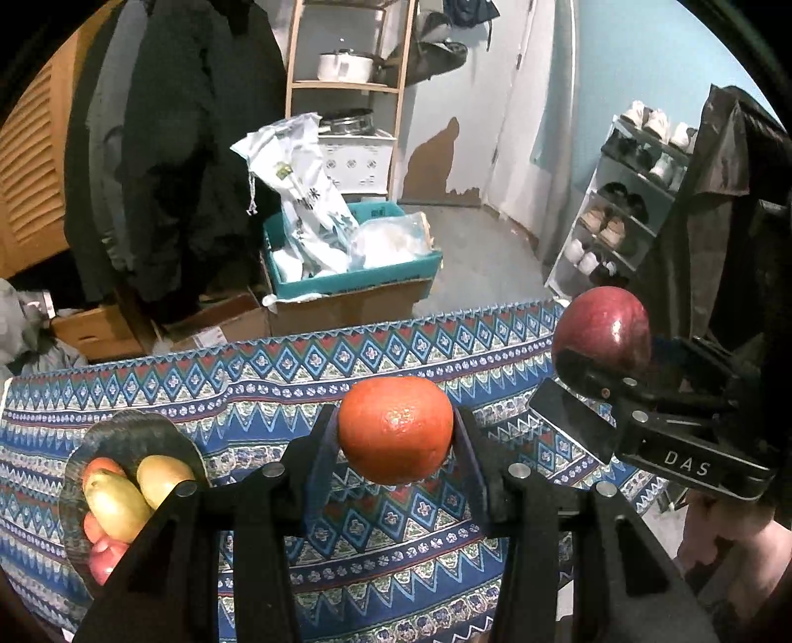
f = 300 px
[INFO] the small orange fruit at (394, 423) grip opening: 41 mm
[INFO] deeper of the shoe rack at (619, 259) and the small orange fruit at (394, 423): The shoe rack
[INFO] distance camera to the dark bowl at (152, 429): 244 mm
